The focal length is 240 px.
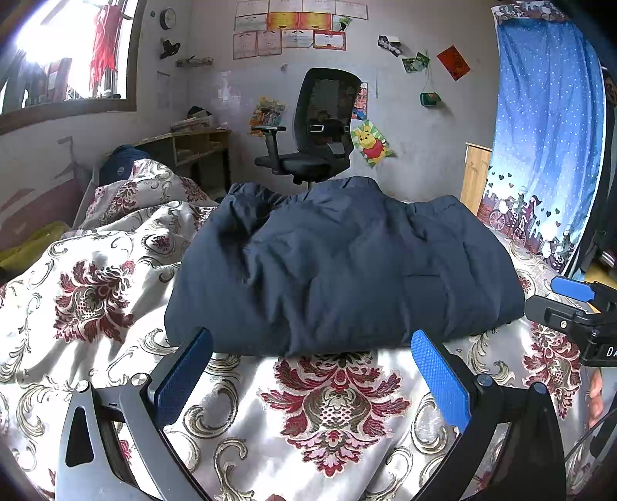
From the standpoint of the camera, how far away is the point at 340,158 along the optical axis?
1.167m

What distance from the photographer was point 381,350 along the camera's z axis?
11.08 inches

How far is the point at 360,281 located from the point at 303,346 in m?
0.086

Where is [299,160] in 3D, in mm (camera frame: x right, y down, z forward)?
(-57, -502, 1136)

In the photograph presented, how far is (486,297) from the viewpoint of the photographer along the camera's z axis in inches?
10.14

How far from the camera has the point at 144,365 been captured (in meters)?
0.206

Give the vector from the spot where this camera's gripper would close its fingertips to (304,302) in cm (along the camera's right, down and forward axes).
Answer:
(-0.5, 0.8, 9.6)

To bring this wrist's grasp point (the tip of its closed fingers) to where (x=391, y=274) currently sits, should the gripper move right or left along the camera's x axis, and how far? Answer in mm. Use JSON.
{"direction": "right", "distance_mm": 87}

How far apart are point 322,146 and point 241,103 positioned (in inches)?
41.85

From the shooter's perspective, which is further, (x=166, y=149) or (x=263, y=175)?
(x=263, y=175)

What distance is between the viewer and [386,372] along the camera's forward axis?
0.846 ft

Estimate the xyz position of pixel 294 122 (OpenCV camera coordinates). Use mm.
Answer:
(-73, -650, 988)

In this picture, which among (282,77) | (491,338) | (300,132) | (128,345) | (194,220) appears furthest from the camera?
(282,77)

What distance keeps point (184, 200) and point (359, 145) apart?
1.678 metres

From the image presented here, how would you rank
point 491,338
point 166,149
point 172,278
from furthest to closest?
point 166,149, point 172,278, point 491,338

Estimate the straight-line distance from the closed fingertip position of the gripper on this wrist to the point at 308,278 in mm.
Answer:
109

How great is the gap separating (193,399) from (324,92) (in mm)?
1235

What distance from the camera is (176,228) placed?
480 mm

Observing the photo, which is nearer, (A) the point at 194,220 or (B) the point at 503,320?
(B) the point at 503,320

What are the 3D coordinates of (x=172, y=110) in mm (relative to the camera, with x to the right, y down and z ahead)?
(-1020, -1102, 1271)

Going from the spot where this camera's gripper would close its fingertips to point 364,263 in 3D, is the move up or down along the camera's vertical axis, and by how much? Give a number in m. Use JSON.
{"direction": "up", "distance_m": 0.030}

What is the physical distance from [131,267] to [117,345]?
13.8 cm

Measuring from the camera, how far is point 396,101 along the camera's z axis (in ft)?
5.422

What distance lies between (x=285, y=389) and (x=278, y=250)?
0.151 metres

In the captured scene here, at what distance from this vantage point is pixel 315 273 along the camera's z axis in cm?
24.3

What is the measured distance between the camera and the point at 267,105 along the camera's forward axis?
1.622m

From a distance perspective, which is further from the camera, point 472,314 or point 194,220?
point 194,220
